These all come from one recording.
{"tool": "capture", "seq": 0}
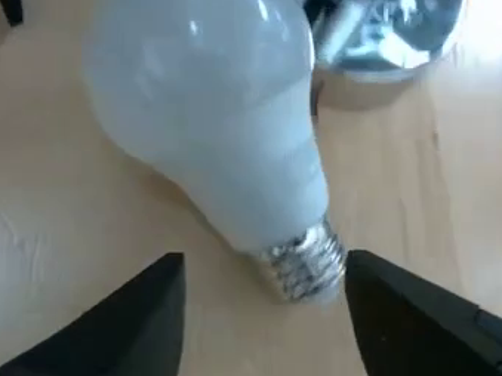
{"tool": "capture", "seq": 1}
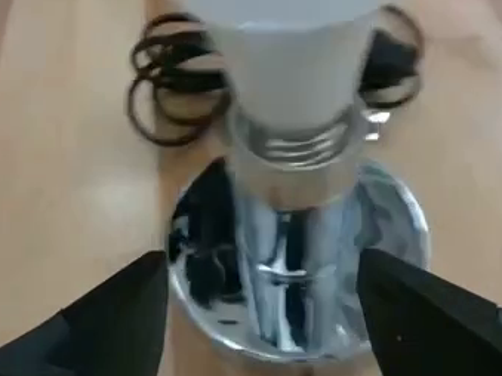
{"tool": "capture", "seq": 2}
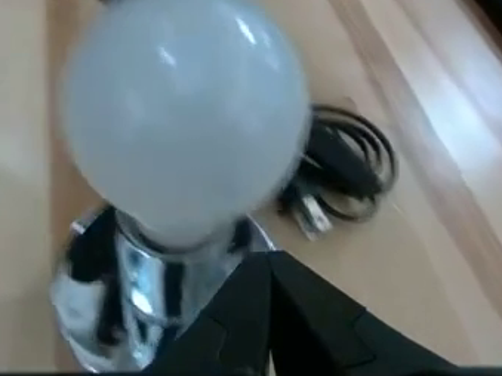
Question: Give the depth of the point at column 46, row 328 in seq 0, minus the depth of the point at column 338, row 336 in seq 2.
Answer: 61mm

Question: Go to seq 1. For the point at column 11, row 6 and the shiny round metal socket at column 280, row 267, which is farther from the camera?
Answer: the point at column 11, row 6

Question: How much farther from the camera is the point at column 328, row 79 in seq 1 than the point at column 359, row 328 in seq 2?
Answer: 36mm

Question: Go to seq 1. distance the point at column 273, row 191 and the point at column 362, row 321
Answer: 59mm

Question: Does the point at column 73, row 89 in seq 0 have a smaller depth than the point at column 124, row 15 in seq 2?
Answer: no

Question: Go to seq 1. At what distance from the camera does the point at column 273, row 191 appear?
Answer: 141mm

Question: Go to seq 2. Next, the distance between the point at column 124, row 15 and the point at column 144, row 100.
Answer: 23mm

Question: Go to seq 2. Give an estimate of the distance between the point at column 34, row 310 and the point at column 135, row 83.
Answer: 137mm

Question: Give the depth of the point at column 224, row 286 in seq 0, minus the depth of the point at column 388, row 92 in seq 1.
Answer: -95mm

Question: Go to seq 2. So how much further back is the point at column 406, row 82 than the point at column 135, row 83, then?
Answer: 214mm

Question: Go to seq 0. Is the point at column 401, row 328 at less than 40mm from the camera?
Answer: no

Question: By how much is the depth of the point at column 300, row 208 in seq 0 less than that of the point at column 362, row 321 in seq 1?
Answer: 39mm

